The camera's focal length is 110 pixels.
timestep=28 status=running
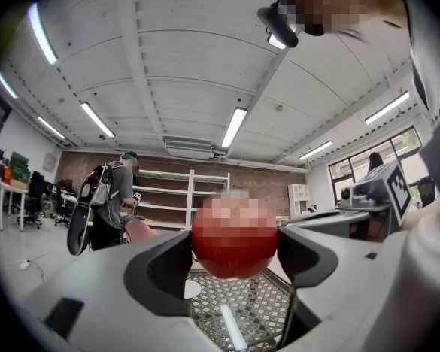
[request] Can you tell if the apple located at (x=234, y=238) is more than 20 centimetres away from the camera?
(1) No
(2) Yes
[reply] (1)
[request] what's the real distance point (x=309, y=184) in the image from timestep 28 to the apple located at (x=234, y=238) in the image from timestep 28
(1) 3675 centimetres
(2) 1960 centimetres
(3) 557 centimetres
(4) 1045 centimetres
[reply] (3)
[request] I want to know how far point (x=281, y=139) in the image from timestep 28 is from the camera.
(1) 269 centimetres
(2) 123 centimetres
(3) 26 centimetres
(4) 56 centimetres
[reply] (1)
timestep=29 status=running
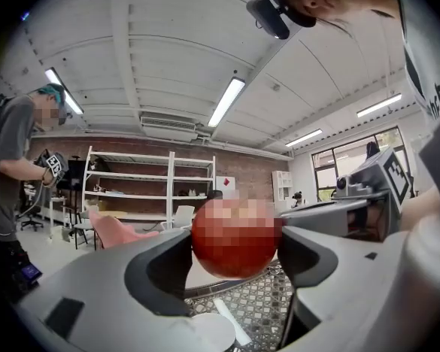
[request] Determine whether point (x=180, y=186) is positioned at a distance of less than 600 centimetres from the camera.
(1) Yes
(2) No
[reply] (1)
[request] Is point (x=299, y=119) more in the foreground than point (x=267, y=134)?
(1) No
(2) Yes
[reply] (2)
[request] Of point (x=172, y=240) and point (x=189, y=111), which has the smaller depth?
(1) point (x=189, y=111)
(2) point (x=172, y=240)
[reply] (2)
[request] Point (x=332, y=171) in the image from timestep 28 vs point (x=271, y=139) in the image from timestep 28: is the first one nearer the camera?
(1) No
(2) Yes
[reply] (1)
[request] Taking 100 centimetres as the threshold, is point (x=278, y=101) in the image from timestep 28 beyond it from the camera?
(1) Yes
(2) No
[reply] (1)
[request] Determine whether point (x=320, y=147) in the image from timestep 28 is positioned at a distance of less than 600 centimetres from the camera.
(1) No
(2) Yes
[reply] (2)
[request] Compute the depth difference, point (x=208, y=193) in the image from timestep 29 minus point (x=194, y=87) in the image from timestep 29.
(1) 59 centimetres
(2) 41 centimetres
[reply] (1)
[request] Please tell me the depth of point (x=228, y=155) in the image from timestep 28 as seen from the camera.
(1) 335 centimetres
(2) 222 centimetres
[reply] (1)
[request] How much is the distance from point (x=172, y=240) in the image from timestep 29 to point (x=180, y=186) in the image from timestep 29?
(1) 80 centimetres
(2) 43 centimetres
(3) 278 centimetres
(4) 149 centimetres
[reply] (3)
